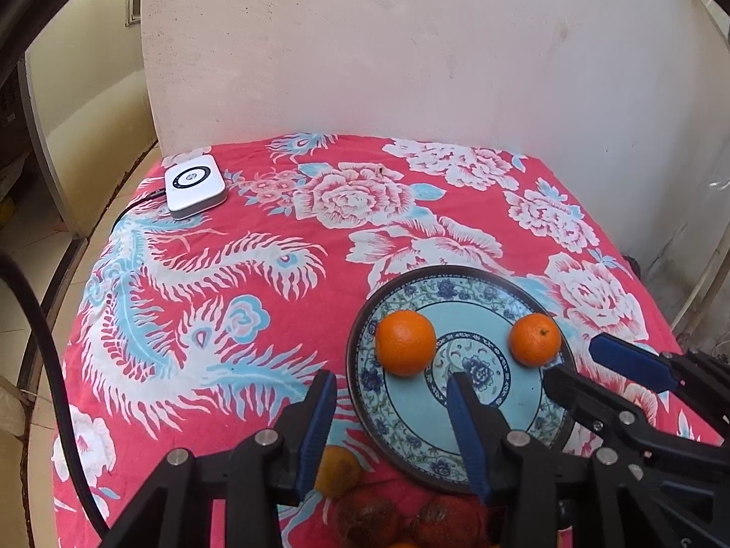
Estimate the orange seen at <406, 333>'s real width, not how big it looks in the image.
3.1 cm

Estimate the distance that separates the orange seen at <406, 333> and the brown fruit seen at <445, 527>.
9.6 cm

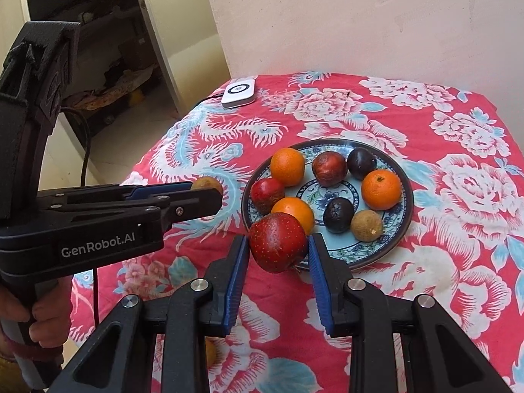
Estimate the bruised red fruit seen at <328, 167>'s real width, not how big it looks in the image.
3.1 cm

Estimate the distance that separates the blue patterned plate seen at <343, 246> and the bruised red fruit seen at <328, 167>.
6.9 cm

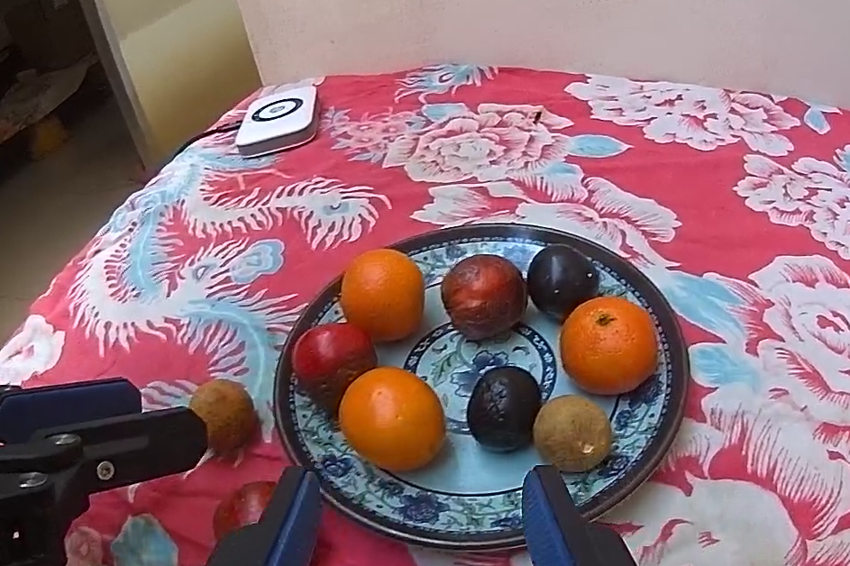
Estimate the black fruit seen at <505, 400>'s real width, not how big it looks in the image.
2.1 cm

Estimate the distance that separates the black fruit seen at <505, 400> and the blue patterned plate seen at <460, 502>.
3.5 cm

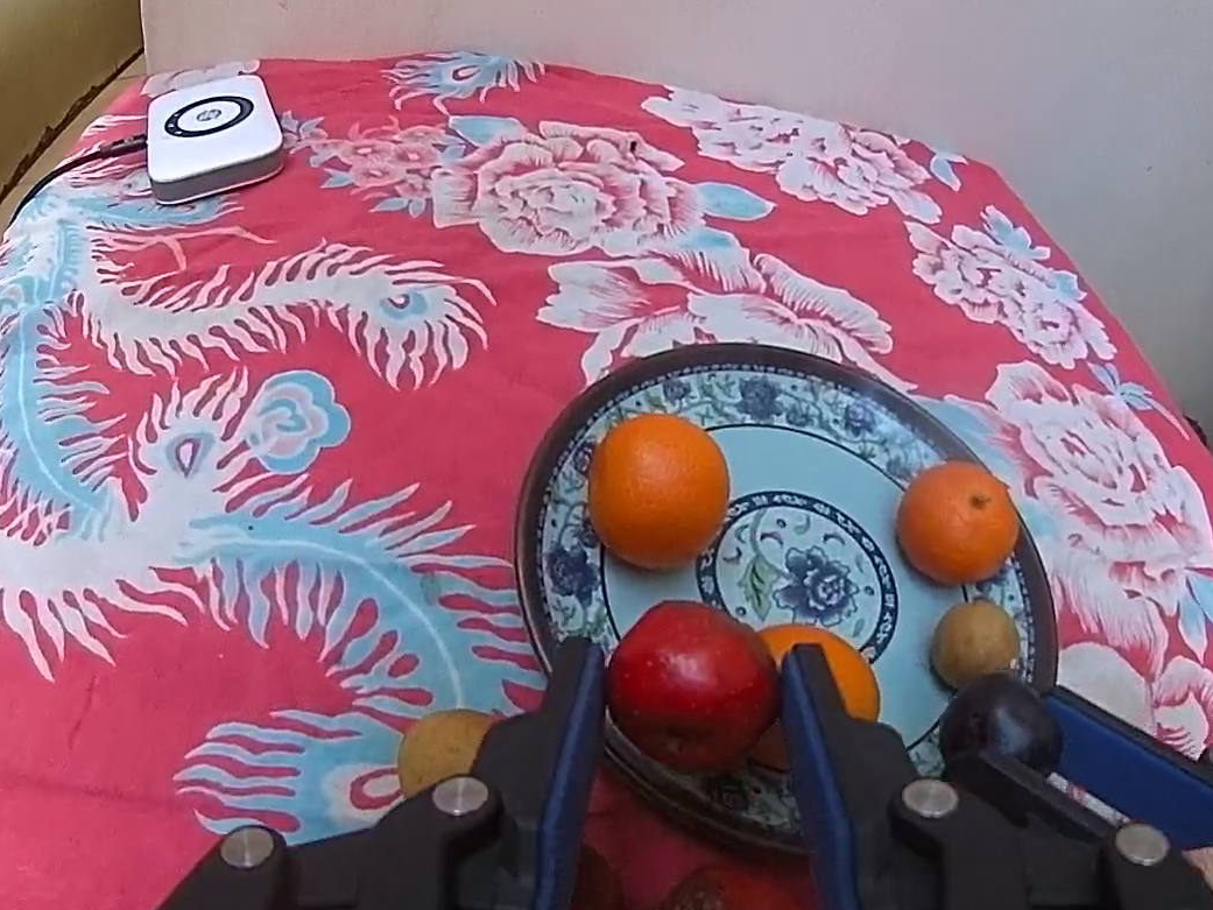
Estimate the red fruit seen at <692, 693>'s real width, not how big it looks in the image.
2.9 cm

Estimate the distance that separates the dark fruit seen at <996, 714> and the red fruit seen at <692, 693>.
6.6 cm

